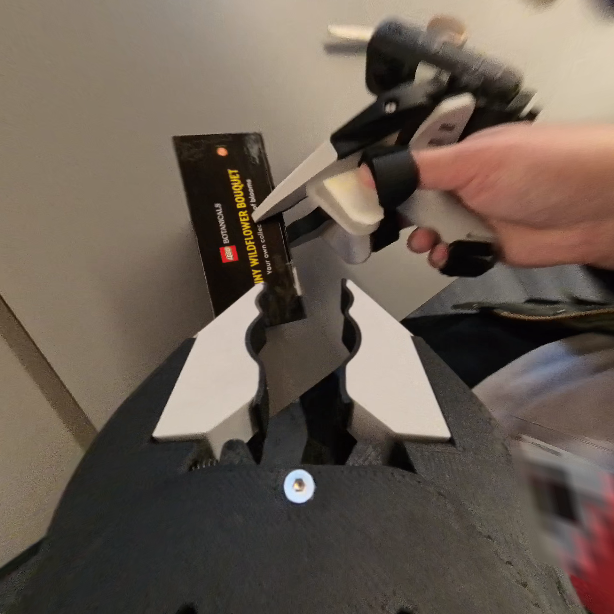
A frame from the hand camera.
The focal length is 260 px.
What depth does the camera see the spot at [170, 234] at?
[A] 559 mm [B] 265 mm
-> B
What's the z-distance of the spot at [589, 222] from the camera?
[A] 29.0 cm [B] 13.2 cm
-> B
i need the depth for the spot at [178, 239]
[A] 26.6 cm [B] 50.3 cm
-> A
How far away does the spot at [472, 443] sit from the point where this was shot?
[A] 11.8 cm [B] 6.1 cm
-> B
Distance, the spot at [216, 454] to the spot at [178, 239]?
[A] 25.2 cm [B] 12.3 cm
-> A
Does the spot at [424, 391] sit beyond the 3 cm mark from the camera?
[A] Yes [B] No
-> A
